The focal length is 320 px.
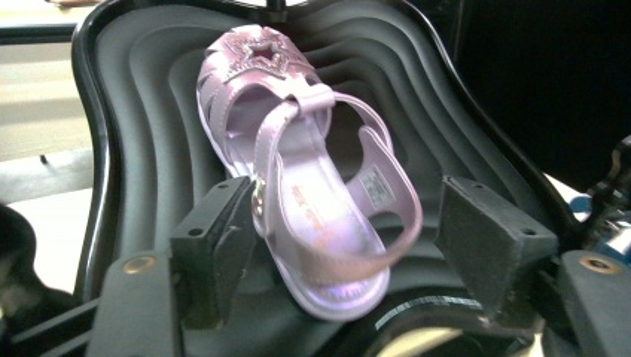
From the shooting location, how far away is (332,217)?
0.557 ft

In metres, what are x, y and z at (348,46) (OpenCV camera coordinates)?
(0.028, -0.111, 0.272)

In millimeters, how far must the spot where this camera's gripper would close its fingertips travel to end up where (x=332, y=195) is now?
65

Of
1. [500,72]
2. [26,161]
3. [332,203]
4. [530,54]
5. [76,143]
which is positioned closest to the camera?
[332,203]

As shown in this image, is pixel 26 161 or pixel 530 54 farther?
pixel 26 161

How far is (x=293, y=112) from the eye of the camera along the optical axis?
12.5 centimetres

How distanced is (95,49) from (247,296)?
0.626 feet

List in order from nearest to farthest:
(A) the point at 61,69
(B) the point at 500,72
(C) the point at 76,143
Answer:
1. (B) the point at 500,72
2. (A) the point at 61,69
3. (C) the point at 76,143

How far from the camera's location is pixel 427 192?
8.33 inches

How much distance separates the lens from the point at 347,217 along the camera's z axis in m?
0.171

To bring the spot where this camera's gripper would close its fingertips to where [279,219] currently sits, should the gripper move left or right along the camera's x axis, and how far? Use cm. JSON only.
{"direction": "left", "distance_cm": 2.3}

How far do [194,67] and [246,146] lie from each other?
89 mm

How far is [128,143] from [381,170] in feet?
0.478

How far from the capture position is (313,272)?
12.0cm

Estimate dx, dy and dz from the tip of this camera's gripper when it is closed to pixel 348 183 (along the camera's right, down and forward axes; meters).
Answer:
(0.009, -0.005, 0.066)

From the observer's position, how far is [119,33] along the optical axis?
0.224m

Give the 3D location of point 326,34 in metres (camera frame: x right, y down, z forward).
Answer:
(0.009, -0.122, 0.273)

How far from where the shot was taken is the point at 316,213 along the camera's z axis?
0.170 m

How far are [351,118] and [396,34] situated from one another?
0.114m

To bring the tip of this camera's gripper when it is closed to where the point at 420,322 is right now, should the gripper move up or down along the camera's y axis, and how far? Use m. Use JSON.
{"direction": "down", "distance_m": 0.063}

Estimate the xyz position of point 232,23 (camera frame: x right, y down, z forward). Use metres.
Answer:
(-0.064, -0.120, 0.247)

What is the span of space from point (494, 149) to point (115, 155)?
252 millimetres

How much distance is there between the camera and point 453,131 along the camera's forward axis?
245mm

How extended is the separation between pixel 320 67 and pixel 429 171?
118 mm

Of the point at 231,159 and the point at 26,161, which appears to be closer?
the point at 231,159

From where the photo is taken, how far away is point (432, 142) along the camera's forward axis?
23.7cm

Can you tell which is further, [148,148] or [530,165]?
[530,165]
